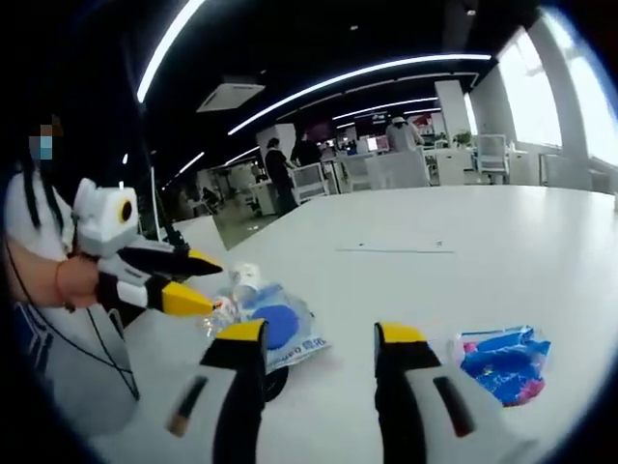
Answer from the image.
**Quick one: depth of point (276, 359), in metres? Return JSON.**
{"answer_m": 0.218}

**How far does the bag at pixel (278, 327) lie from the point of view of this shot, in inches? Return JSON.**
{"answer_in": 11.5}

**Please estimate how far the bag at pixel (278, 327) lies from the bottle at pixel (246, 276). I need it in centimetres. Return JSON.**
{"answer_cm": 14.9}

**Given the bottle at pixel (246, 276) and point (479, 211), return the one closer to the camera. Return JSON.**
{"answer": "bottle at pixel (246, 276)"}

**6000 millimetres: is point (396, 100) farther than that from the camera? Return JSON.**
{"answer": false}

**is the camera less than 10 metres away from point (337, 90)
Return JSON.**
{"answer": true}

